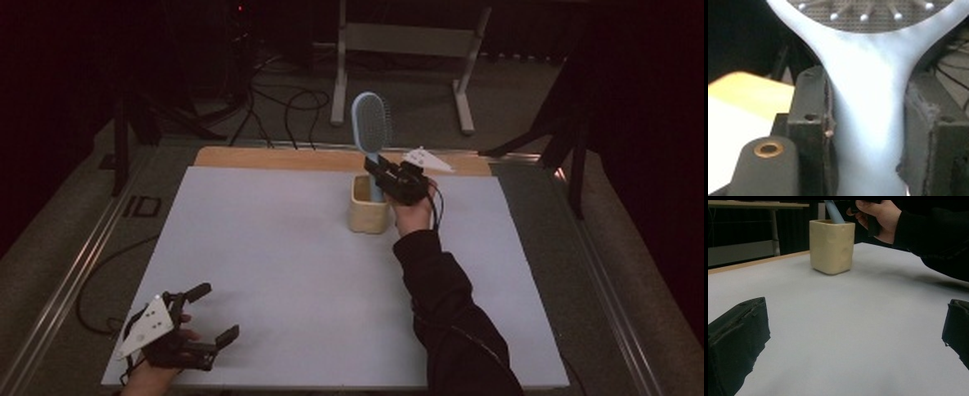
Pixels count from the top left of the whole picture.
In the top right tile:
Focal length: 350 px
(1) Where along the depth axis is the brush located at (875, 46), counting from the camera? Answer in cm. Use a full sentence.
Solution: The depth of the brush located at (875, 46) is 8.8 cm.
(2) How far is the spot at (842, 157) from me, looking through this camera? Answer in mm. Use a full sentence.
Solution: The distance from the camera to the spot at (842, 157) is 95 mm.
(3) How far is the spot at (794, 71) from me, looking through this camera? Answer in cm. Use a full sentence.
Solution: The camera sees the spot at (794, 71) at a depth of 148.8 cm.
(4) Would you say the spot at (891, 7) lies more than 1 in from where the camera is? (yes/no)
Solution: Yes.
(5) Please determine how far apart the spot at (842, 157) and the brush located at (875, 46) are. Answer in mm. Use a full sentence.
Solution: The actual distance between the spot at (842, 157) and the brush located at (875, 46) is close to 31 mm.
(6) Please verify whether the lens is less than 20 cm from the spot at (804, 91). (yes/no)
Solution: Yes.
